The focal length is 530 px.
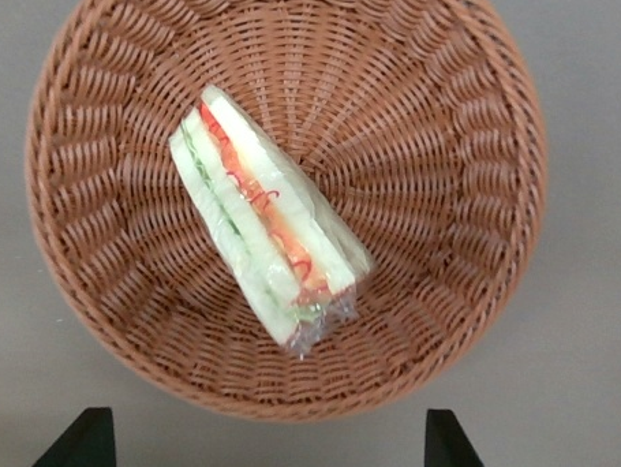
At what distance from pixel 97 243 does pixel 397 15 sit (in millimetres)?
225

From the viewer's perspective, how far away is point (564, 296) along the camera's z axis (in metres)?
0.38

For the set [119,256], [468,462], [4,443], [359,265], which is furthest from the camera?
[4,443]

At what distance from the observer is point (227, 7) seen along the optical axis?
31.4cm

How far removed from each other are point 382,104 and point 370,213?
6.9cm

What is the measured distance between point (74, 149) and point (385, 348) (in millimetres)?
228

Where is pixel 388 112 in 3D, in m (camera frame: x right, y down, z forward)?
(0.048, -0.074, 0.327)

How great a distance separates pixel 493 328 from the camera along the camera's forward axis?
0.38 metres

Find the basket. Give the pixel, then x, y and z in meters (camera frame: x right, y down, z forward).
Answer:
[92,159], at (-0.132, -0.045, 0.321)

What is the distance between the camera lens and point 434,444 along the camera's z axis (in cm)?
13.4

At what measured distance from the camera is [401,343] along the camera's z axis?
0.35 meters

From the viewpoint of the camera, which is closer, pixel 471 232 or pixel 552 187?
pixel 471 232

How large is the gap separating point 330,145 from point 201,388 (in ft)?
0.57

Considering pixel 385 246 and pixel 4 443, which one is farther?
pixel 4 443

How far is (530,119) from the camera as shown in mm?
286

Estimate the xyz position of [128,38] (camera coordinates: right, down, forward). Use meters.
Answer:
(-0.101, -0.108, 0.298)

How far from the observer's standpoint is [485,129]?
0.31 metres

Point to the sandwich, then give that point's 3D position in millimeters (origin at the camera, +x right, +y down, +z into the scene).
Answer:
(269, 234), at (-20, 0, 255)

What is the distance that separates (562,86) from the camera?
33.8 centimetres
